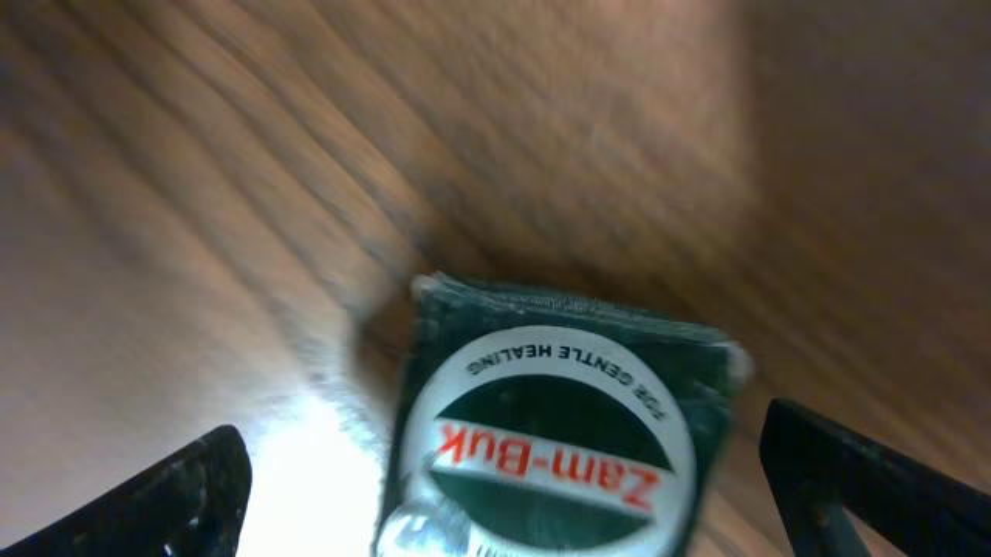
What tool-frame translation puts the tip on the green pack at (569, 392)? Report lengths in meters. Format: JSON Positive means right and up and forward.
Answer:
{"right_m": 0.015, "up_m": 0.011, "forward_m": 0.007}
